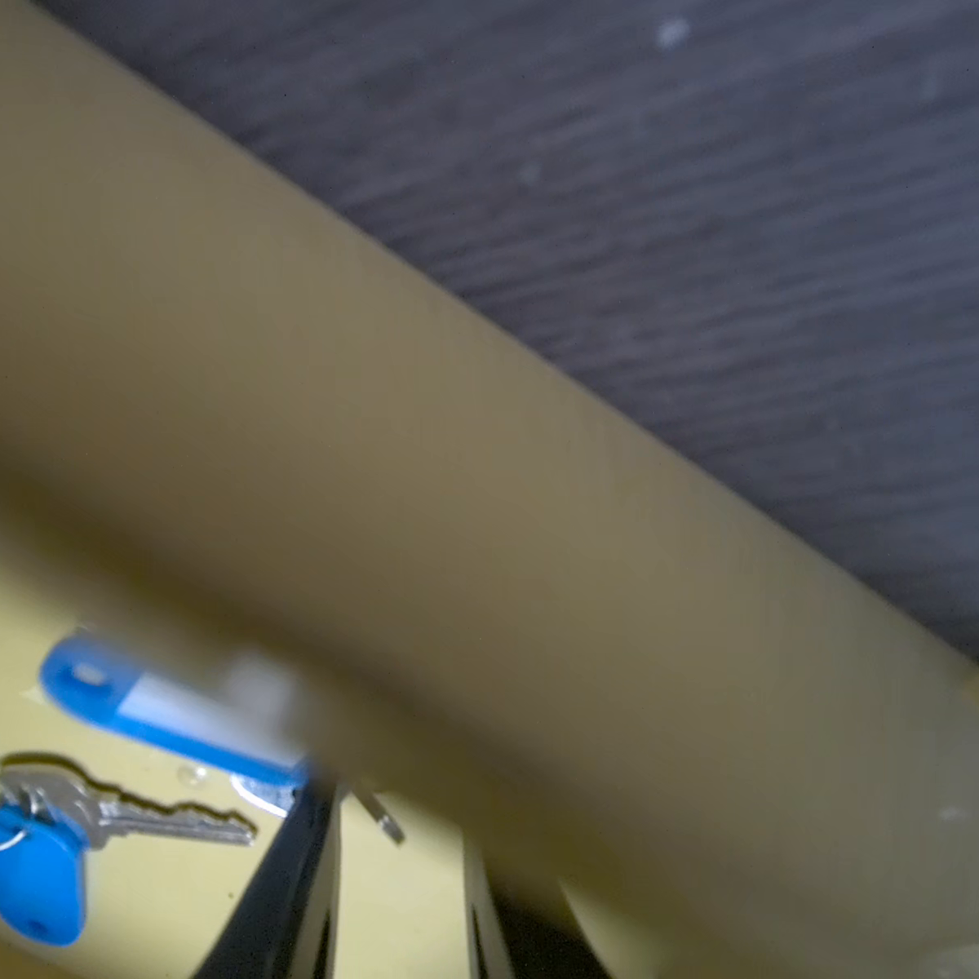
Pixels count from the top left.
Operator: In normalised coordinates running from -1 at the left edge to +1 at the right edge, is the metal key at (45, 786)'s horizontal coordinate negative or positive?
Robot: Negative.
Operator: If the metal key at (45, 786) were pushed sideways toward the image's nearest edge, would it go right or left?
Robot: Left.
